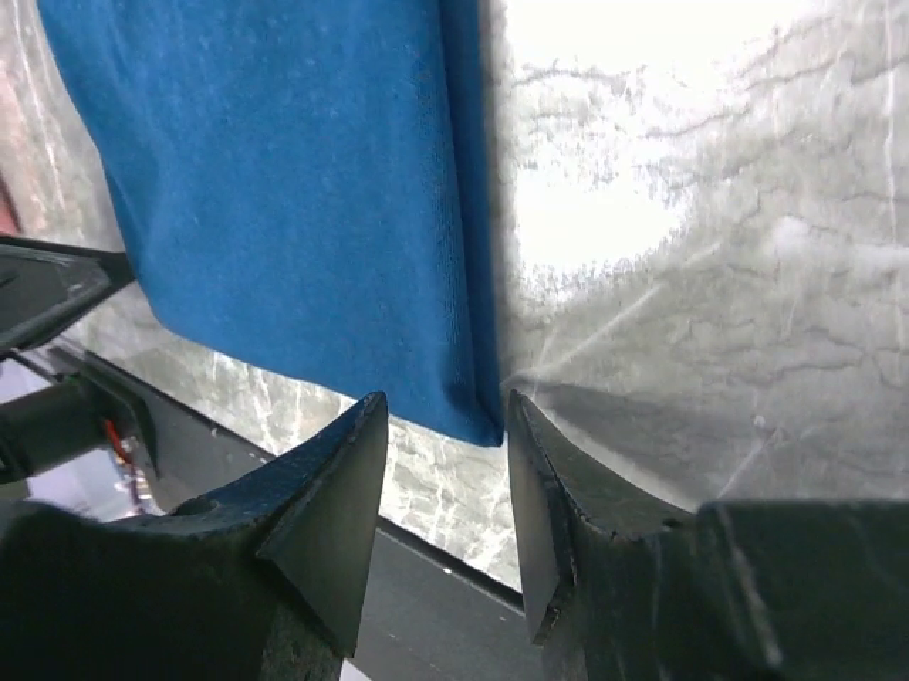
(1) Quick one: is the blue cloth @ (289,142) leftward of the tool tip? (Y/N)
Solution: Y
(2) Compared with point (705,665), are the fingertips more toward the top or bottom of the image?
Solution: top
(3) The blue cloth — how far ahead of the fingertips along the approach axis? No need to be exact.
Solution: approx. 3 in
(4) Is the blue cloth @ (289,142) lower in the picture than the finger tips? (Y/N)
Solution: N
